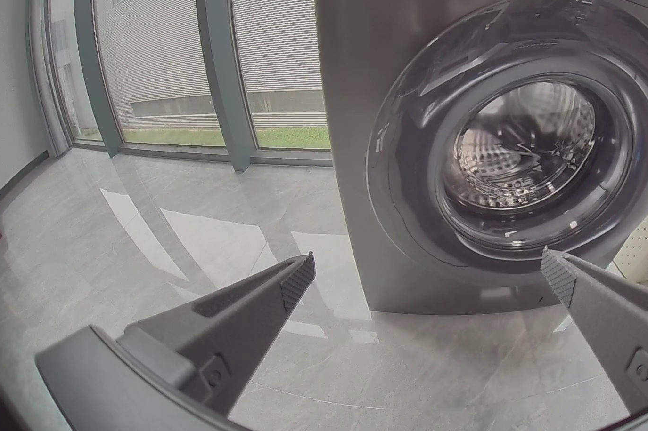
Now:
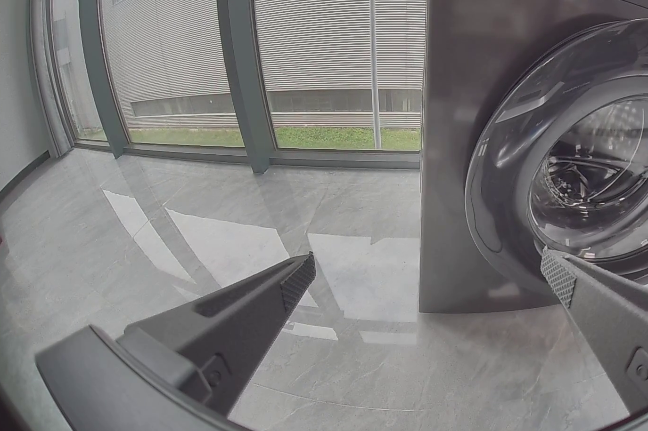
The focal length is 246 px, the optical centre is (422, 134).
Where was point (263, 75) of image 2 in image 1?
[243, 77]
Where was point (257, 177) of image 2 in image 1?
[237, 175]
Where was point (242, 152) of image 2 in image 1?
[224, 151]
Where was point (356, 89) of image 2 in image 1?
hidden
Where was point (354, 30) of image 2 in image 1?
hidden
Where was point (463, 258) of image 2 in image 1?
[394, 256]
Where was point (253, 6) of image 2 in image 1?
[232, 10]
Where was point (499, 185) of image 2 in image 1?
[406, 177]
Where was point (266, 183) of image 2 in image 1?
[245, 181]
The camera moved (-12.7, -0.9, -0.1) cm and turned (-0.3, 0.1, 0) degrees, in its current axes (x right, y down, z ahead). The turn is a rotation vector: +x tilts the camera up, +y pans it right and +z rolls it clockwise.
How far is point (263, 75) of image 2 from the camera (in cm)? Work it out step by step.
In image 1: (243, 77)
Lens distortion: too large to triangulate
Estimated depth ≈ 101.9 cm
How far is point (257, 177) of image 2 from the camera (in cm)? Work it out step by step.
In image 1: (237, 175)
Lens distortion: too large to triangulate
Estimated depth ≈ 104.3 cm
